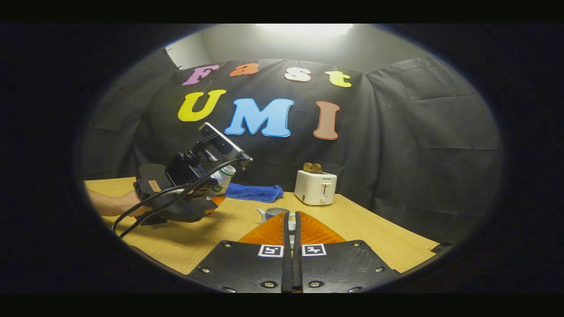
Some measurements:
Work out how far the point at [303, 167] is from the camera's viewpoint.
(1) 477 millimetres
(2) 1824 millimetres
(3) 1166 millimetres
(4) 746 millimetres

4

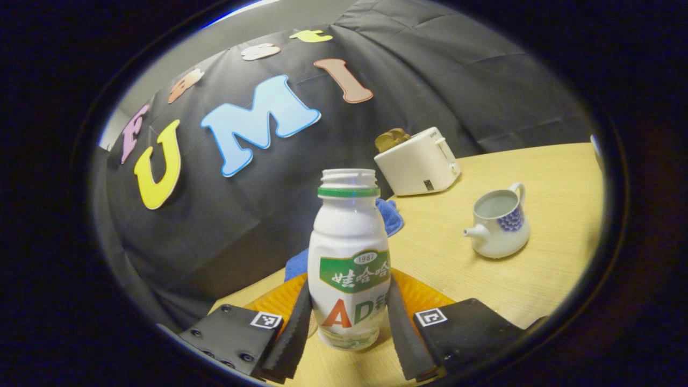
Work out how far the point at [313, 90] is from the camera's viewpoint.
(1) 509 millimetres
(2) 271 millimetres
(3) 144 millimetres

1

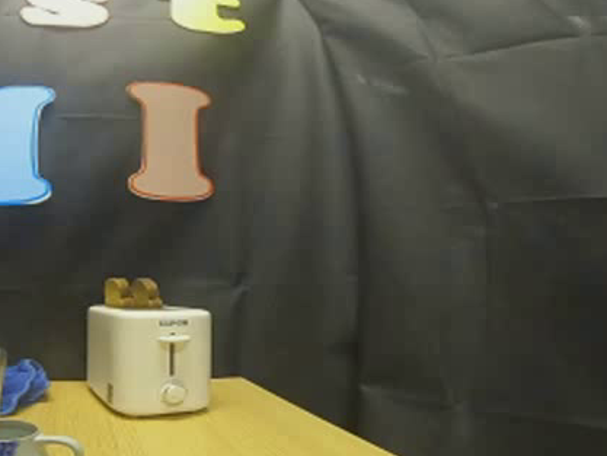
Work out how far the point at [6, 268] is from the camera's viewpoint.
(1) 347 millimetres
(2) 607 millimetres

2

